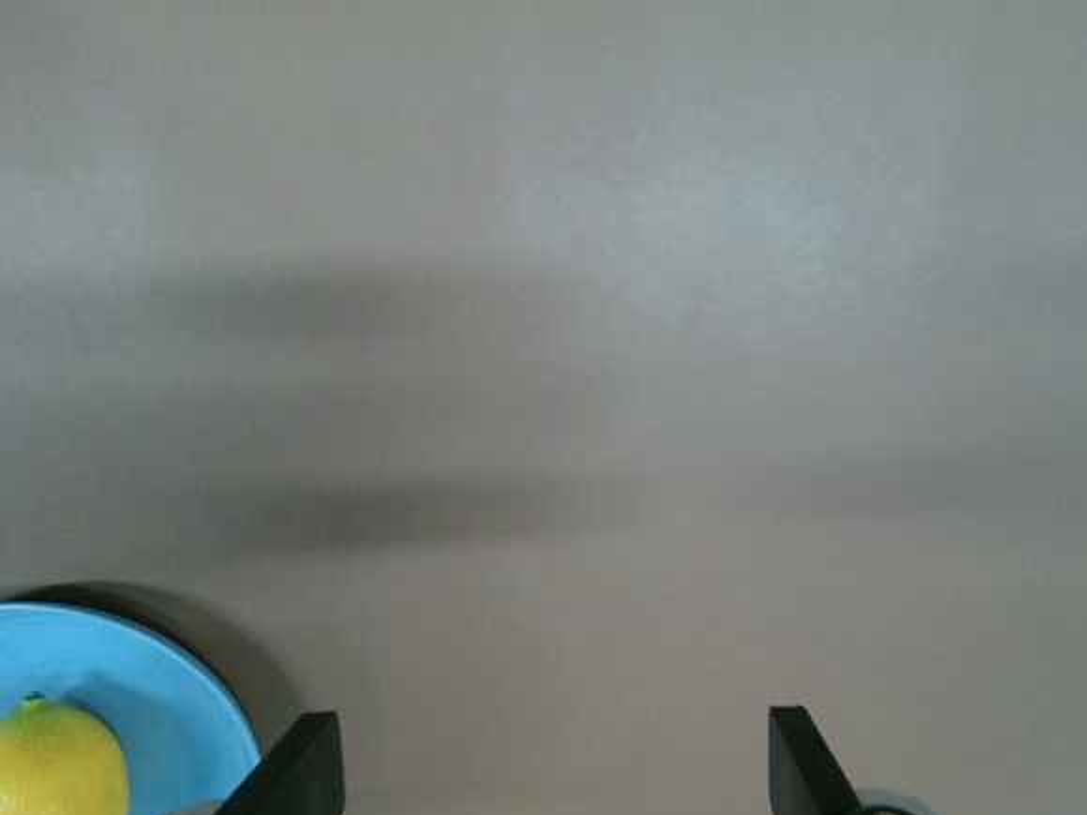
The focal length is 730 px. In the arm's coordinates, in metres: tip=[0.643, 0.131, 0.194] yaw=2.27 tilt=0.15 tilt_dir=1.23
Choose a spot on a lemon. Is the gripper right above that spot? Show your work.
Lemon: at (57, 778)
Spot straight below the gripper: (547, 480)
Error right in the picture ≈ -0.216 m
Error up in the picture ≈ -0.111 m
Picture right, in the arm's axes = (cos(yaw), sin(yaw)) = (cos(2.27), sin(2.27)) = (-0.644, 0.765)
Picture up, in the arm's axes = (-sin(yaw), cos(yaw)) = (-0.765, -0.644)
Move = error right × picture right + error up × picture up = -0.216 × (-0.644, 0.765) + (-0.111) × (-0.765, -0.644) = (0.224, -0.094) m
Target = tip + move = (0.643, 0.131) + (0.224, -0.094) = (0.867, 0.037) m
Length of the move = √(0.224² + (-0.094)²) = 0.243 m
Lined up (within 0.02 m)? 0.243 ≥ 0.02, so no
